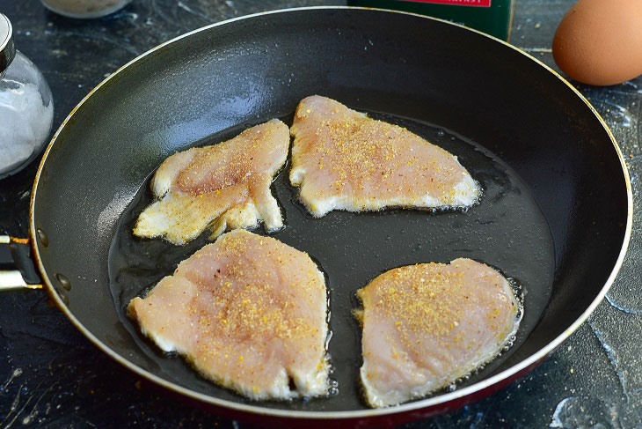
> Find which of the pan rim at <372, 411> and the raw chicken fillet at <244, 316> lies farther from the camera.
the raw chicken fillet
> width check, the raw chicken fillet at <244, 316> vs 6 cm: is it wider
yep
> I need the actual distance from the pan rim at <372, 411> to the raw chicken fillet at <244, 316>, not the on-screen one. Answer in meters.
0.107 m
